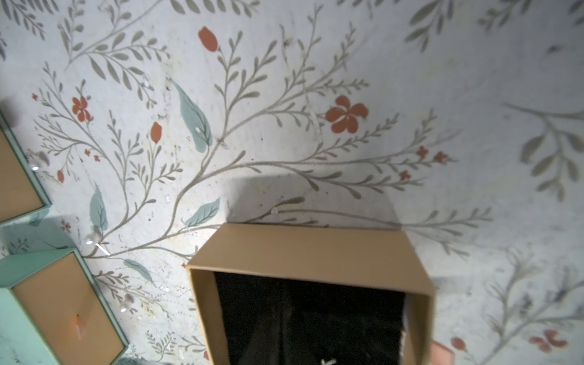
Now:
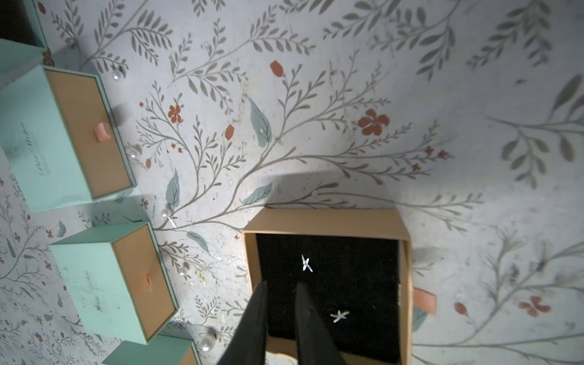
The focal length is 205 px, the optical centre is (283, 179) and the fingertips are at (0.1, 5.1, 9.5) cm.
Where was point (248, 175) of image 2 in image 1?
[188, 189]
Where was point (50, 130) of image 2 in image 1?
out of view
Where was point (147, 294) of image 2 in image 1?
[76, 342]
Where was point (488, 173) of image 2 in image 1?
[500, 181]
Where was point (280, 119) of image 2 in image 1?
[221, 112]
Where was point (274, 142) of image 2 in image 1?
[216, 145]
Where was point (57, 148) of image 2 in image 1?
out of view
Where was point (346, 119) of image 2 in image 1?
[310, 112]
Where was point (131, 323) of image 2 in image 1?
out of view
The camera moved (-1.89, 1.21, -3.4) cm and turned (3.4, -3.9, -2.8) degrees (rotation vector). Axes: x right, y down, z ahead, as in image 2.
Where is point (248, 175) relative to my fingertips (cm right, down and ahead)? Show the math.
In image 1: (188, 189)
Lens distortion: small
Without the rotation = (188, 189) rotated by (-3.4, 3.9, 2.8) degrees = (203, 197)
Disparity in x = 203 - 248 = -45 px
Pixels from centre = 203 - 283 = -80 px
Depth = (focal length * move right - pixels from centre * move ahead) / disparity = (205 * (-1.89) - (-80) * (-3.4)) / (-45) = (-387.45 - 272) / (-45) = -659.45 / (-45) = 14.7 cm
Right of the camera = (x - centre x) * depth / focal length = (248 - 283) * 14.7 / 205 = -2.5 cm
Down from the camera = (y - centre y) * depth / focal length = (175 - 179) * 14.7 / 205 = -0.3 cm
Offset = (right, down, depth) - fingertips = (-2.5, -0.3, 14.7) - (0.1, 5.1, 9.5) = (-2.6, -5.4, 5.2) cm
Is that point where the fingertips would close? no
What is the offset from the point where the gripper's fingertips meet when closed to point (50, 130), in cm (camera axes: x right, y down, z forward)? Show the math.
In image 1: out of view, so can't triangulate
Estimated depth ≈ 14.7 cm
Right of the camera ≈ -16.7 cm
Down from the camera ≈ -3.3 cm
Offset = (right, down, depth) - fingertips = (-16.7, -3.3, 14.7) - (0.1, 5.1, 9.5) = (-16.8, -8.4, 5.2) cm
Is that point where the fingertips would close? no
